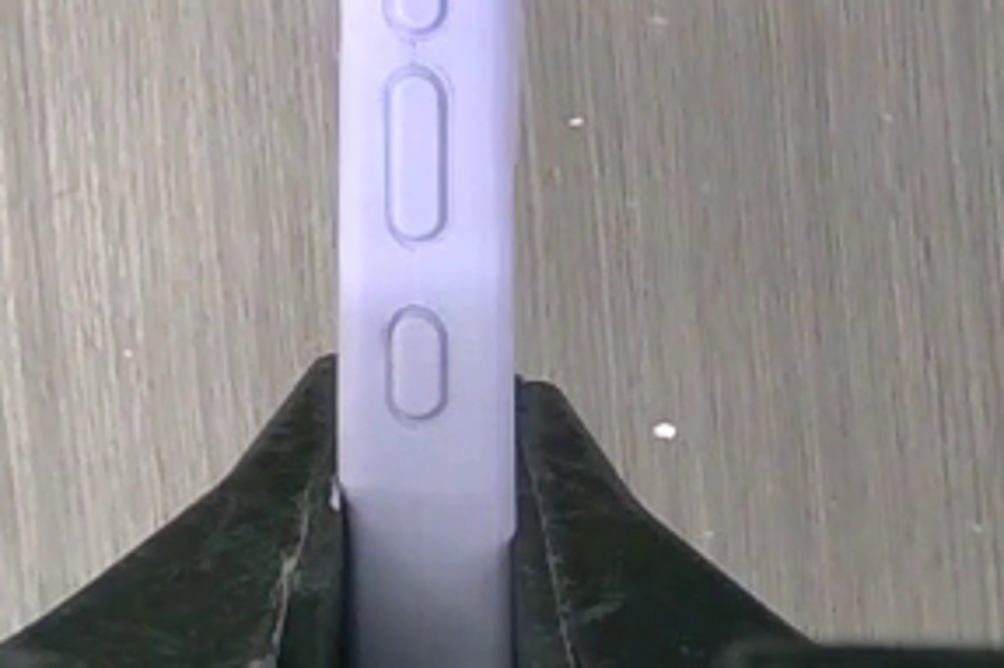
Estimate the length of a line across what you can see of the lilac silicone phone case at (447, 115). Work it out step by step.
Actual size: about 1.2 cm
Endpoints: (341, 115), (515, 115)
Apparent size = 515 - 341 = 174 px
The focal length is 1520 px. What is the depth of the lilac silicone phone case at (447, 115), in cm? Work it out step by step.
Distance = focal length * actual size / apparent size = 1520 * 1.2 / 174 = 10.5 cm
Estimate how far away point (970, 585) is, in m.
0.39
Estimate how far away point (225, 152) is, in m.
0.38
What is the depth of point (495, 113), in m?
0.10
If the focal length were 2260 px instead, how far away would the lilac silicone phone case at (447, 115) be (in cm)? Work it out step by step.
Distance = focal length * actual size / apparent size = 2260 * 1.2 / 174 = 15.6 cm
